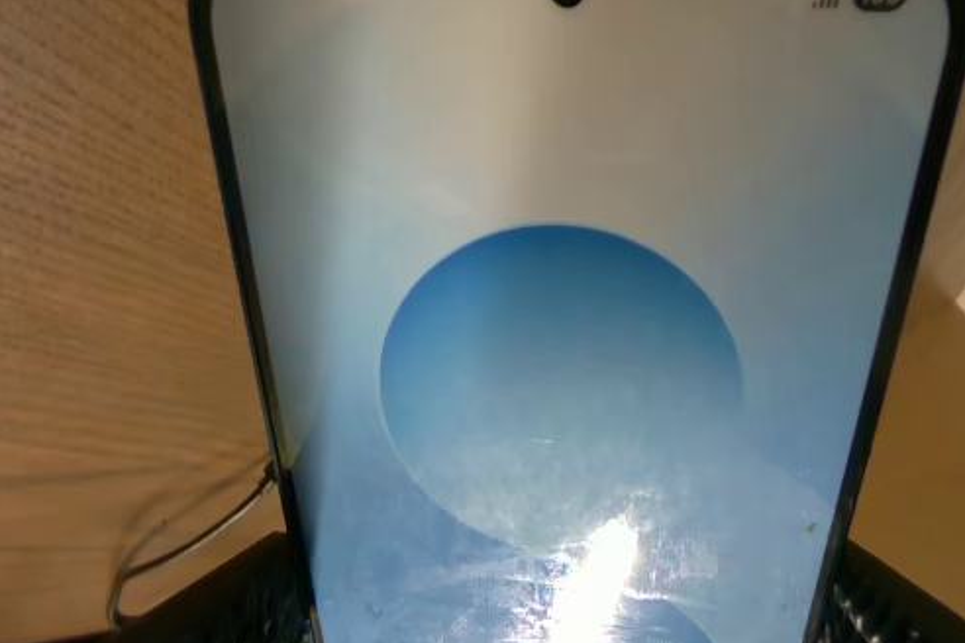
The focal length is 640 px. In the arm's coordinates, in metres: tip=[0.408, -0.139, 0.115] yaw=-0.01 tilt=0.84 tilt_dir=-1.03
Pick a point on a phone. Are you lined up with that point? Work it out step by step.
Phone: pixel (581, 195)
Going straight down, the gripper lands at: (559, 571)
Offset right in the image ≈ 0.020 m
Offset up in the image ≈ 0.044 m
Image right, in the arm's axes = (cos(yaw), sin(yaw)) = (cos(-0.01), sin(-0.01)) = (1.000, -0.010)
Image up, in the arm's axes = (-sin(yaw), cos(yaw)) = (0.010, 1.000)
Move = offset right × image right + offset up × image up = 0.020 × (1.000, -0.010) + 0.044 × (0.010, 1.000) = (0.020, 0.044) m
Goal = tip + move = (0.408, -0.139) + (0.020, 0.044) = (0.428, -0.095) m
Distance to move = √(0.020² + 0.044²) = 0.048 m
Lined up (within 0.02 m)? 0.048 ≥ 0.02, so no
